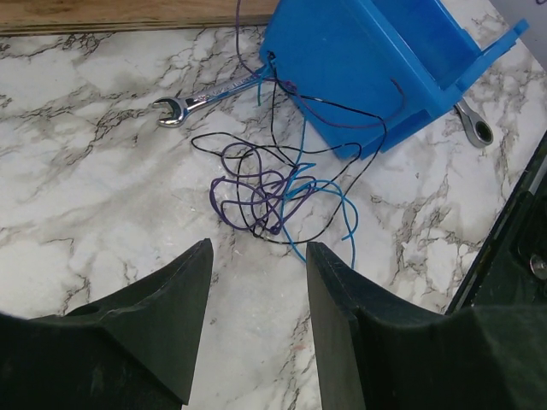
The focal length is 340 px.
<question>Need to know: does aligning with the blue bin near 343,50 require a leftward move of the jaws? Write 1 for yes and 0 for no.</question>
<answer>0</answer>
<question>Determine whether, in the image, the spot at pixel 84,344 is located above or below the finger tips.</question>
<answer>below</answer>
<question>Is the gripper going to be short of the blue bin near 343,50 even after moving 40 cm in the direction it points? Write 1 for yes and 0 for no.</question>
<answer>0</answer>
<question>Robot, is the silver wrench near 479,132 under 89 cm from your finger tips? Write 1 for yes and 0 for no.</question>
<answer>1</answer>
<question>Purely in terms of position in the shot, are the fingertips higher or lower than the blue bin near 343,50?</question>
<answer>lower</answer>
